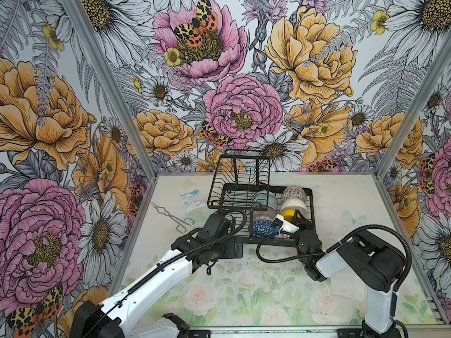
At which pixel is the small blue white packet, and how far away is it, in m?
(192, 200), 1.120 m
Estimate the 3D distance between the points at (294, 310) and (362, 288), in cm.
26.4
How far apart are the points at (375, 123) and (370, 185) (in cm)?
32.0
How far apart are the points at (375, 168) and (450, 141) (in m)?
0.439
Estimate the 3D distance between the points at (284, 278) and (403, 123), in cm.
83.5
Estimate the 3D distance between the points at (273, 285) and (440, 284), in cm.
61.5
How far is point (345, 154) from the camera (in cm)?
119.4
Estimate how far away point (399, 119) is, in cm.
105.3
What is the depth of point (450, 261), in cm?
83.6
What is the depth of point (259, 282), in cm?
88.4
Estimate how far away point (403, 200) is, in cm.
110.0
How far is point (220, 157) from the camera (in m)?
0.961
